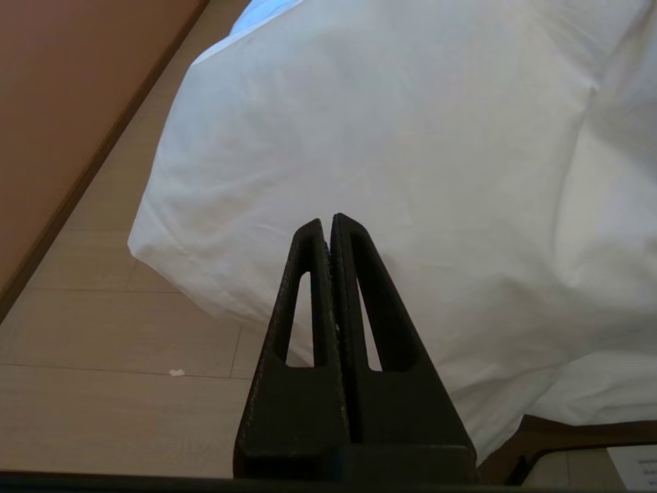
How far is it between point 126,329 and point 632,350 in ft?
2.84

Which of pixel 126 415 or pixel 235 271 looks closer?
pixel 235 271

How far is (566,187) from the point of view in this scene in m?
0.26

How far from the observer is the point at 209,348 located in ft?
2.83

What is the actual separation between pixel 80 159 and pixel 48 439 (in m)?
0.80

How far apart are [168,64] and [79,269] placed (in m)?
1.08

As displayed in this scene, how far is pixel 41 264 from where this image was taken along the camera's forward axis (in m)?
1.04

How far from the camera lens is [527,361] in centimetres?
31.3

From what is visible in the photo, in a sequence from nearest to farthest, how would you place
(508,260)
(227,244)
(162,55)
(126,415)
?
(508,260) → (227,244) → (126,415) → (162,55)

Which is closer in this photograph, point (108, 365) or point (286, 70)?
point (286, 70)

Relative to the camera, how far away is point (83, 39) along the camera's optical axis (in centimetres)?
124.4

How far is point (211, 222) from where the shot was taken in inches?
13.23

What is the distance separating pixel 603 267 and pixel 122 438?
785 millimetres

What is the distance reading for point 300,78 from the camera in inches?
11.30

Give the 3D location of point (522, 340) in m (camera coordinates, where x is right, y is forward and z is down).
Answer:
(0.125, 0.302, 0.061)

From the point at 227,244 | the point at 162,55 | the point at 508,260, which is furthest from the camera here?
the point at 162,55

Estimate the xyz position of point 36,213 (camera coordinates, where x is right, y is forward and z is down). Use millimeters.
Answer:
(-741, 1068, -83)

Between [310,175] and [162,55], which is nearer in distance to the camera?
[310,175]

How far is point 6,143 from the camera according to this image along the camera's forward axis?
0.97 m

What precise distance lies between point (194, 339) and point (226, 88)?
663 mm

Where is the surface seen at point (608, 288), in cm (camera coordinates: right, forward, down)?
(15.9, 27.0, 2.4)

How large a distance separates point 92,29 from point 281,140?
1.33 metres

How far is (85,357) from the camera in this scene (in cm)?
86.4
